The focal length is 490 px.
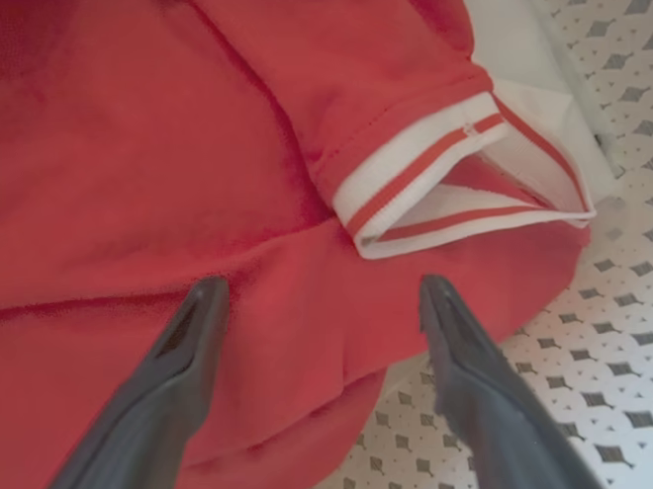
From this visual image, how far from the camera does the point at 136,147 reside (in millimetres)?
112

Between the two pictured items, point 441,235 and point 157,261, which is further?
point 441,235

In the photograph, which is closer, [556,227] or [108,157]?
[108,157]

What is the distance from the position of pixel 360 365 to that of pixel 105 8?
109mm

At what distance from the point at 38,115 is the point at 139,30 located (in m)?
0.03

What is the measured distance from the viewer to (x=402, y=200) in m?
0.12

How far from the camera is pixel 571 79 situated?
171 millimetres

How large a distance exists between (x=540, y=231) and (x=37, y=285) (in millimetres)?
147

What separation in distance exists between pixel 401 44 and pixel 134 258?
0.284ft

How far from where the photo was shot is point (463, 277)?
0.496 feet

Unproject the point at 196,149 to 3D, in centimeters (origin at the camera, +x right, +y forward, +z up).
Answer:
(-3.2, 11.7, 2.3)

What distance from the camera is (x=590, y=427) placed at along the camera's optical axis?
12.9cm

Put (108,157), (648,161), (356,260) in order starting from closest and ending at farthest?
(108,157) → (356,260) → (648,161)

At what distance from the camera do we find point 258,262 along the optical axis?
118 millimetres

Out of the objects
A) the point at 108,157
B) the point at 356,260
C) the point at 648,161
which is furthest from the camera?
the point at 648,161

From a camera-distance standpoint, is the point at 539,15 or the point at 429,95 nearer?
the point at 429,95

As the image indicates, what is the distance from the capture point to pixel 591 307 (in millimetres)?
159

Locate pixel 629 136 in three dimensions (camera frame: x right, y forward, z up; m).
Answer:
(0.106, 0.164, 0.038)

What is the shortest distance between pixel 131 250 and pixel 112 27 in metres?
0.05

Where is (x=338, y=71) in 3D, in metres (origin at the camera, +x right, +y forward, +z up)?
(0.003, 0.120, 0.043)

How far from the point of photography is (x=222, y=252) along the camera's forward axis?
0.12m

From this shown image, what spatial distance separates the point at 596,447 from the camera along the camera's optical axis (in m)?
0.12
